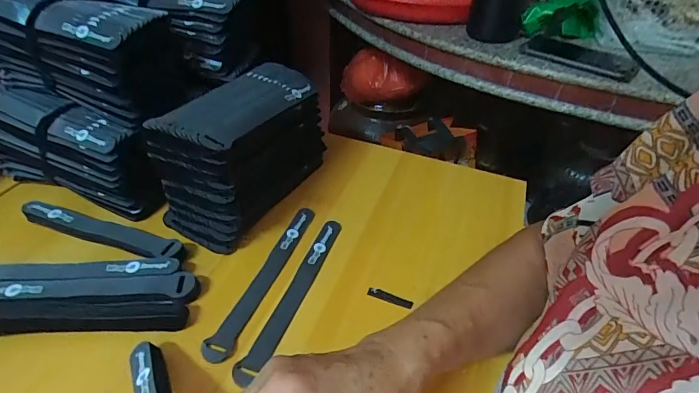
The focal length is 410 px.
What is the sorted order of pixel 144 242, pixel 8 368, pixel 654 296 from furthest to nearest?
pixel 144 242 > pixel 8 368 > pixel 654 296

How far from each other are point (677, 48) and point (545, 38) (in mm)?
213

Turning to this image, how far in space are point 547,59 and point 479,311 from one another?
0.537m

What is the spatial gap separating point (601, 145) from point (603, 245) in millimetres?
918

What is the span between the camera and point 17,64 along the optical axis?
0.442 metres

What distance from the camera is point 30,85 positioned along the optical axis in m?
0.454

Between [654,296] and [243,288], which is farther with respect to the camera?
[243,288]

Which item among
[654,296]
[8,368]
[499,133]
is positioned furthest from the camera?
[499,133]

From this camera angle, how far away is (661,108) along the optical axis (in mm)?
598

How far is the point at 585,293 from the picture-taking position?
0.719 feet

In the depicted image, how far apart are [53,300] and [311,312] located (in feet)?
0.742

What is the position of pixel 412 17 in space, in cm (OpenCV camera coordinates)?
(11.8, -33.5, 77.0)

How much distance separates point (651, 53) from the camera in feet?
2.301

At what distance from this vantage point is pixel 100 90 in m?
0.415

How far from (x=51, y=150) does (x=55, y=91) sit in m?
0.063

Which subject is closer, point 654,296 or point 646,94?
point 654,296

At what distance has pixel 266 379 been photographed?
216 millimetres

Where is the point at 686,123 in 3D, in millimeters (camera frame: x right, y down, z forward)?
(183, -39, 223)

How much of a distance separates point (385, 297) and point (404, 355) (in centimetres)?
15.8

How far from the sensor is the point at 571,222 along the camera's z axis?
31.1 centimetres

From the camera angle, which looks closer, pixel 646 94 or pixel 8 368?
pixel 8 368

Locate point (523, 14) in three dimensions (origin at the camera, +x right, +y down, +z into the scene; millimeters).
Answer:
(308, -323, 728)

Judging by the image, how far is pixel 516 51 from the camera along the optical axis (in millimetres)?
696
